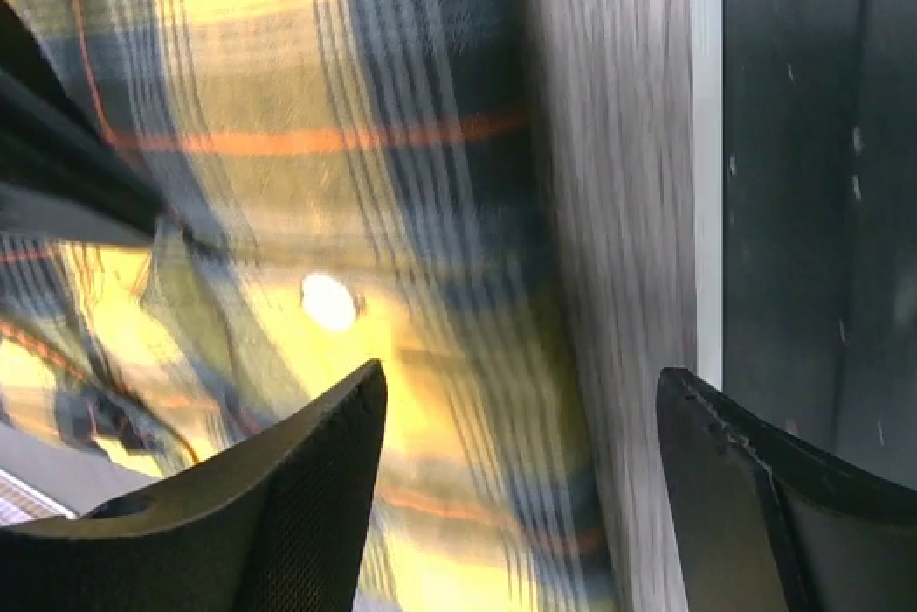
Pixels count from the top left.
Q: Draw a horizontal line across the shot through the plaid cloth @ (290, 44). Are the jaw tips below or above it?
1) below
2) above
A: 1
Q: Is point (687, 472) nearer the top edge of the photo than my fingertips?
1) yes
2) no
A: 2
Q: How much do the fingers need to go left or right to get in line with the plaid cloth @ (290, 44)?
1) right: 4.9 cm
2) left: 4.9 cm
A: 2
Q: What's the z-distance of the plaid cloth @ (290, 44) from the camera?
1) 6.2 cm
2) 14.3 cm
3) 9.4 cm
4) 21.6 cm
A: 2
